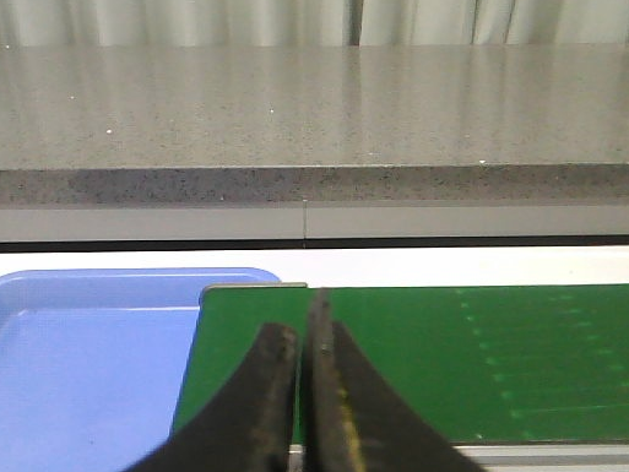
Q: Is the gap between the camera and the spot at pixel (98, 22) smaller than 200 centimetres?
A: Yes.
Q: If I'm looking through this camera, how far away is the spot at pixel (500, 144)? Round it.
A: Roughly 64 centimetres.
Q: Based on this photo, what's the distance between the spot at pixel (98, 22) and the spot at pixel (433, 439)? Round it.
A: Straight line: 116 centimetres.
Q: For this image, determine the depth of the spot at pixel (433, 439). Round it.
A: I'd say 7 centimetres.
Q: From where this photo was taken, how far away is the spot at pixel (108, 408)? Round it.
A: Somewhere near 43 centimetres.
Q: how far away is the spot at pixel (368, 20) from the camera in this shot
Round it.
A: Approximately 107 centimetres.
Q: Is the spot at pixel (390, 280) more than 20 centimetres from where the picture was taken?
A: Yes.
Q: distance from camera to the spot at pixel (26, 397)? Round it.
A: Roughly 44 centimetres from the viewpoint.
